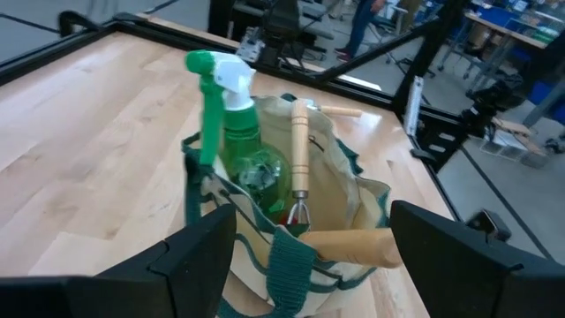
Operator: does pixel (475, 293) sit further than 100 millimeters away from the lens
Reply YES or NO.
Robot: NO
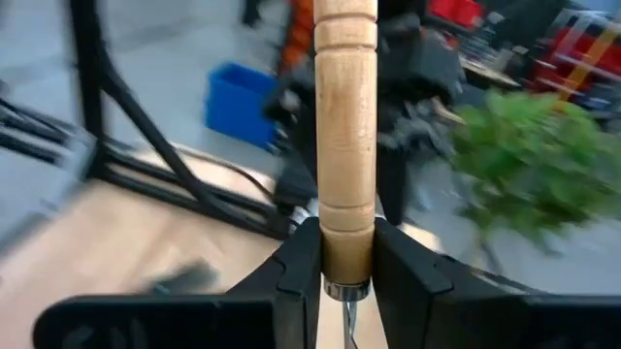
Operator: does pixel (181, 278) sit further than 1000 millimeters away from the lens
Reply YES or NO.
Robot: NO
